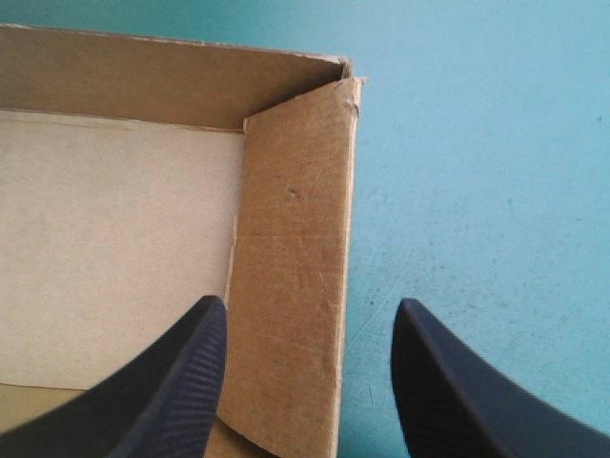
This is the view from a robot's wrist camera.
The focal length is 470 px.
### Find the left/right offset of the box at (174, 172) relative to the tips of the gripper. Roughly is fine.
Left: 9 centimeters.

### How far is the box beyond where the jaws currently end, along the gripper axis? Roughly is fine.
20 centimeters.

